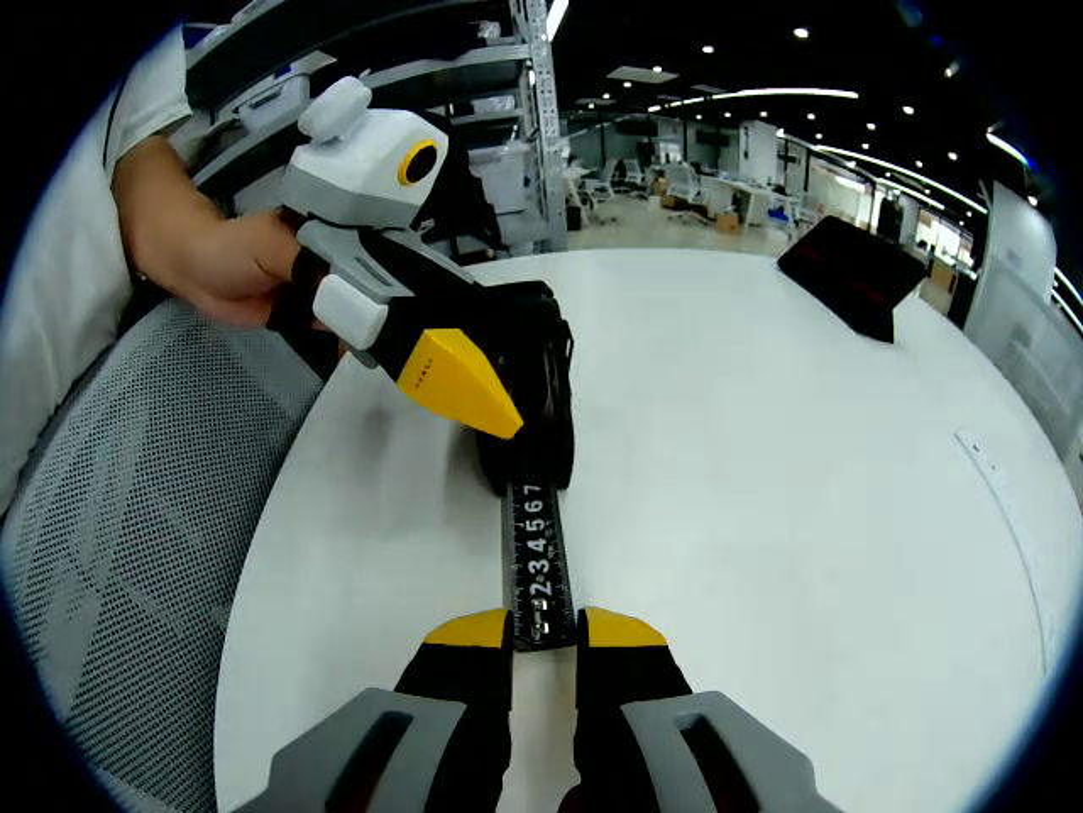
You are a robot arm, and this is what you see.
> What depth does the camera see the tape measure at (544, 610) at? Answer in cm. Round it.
Looks like 11 cm.
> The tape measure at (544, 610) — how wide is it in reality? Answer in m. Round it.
Something like 0.02 m.
